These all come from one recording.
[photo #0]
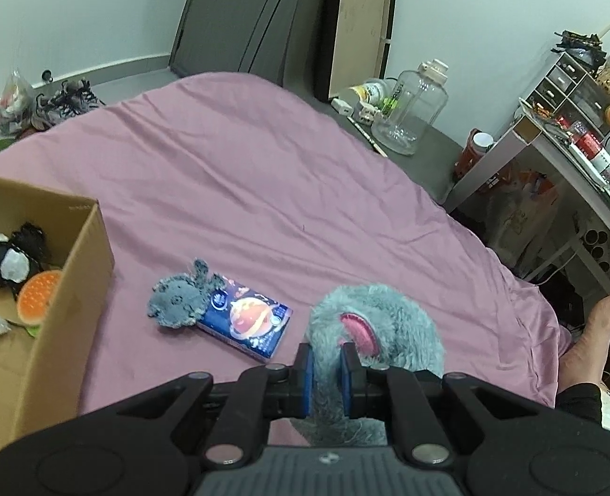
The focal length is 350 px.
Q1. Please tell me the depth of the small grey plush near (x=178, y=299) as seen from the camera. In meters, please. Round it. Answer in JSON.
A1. {"result_m": 0.28}

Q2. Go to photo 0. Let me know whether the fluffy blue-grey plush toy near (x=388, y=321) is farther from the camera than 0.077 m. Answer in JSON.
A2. {"result": true}

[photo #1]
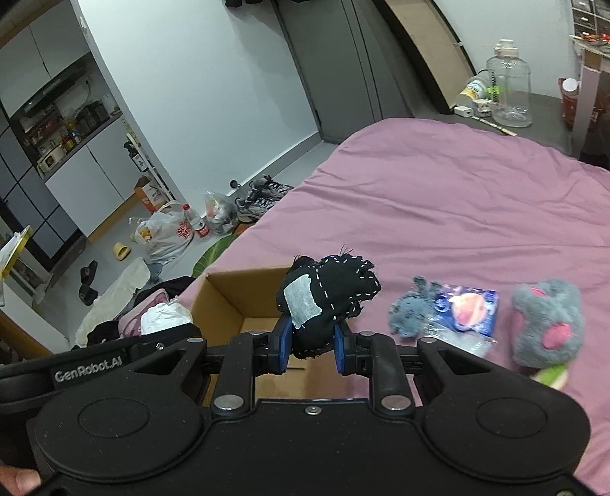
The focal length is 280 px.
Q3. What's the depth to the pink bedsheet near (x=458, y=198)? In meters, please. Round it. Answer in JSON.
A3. {"result_m": 0.39}

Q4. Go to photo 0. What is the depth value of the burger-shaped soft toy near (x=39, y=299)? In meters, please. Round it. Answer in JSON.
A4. {"result_m": 0.21}

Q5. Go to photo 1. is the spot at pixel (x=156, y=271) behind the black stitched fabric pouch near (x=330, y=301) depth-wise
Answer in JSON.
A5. {"result": true}

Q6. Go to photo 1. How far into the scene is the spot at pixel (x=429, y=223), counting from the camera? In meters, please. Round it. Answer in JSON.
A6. {"result_m": 0.38}

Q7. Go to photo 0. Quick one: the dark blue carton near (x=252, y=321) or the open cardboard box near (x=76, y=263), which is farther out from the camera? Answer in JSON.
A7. {"result": "dark blue carton"}

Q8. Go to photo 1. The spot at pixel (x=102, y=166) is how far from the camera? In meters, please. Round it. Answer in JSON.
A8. {"result_m": 1.77}

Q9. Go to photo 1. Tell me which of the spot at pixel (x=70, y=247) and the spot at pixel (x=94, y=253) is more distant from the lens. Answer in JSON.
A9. {"result": "spot at pixel (x=70, y=247)"}

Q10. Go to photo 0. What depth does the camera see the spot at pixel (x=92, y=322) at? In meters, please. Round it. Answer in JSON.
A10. {"result_m": 0.23}

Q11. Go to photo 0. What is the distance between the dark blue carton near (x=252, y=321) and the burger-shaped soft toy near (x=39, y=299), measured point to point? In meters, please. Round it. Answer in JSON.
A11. {"result_m": 0.18}

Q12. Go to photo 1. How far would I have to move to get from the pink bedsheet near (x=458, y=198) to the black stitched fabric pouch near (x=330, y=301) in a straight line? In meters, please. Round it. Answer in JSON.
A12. {"result_m": 0.36}

